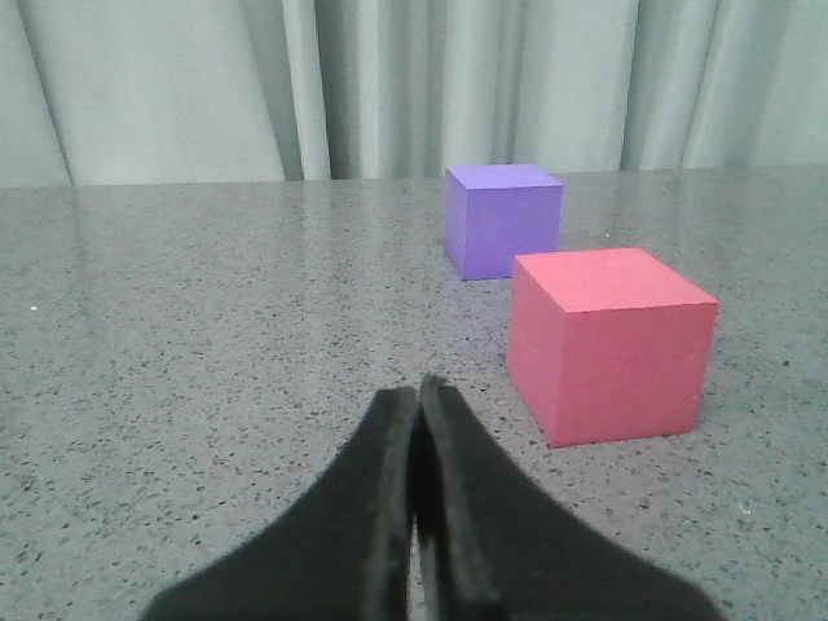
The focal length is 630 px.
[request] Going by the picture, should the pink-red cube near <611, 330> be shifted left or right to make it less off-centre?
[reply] left
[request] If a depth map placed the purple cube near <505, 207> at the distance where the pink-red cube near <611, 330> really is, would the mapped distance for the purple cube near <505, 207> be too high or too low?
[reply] too low
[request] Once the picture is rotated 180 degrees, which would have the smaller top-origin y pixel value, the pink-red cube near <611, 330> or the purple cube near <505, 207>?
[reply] the pink-red cube
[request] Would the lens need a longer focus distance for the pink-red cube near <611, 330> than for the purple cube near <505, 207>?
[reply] no
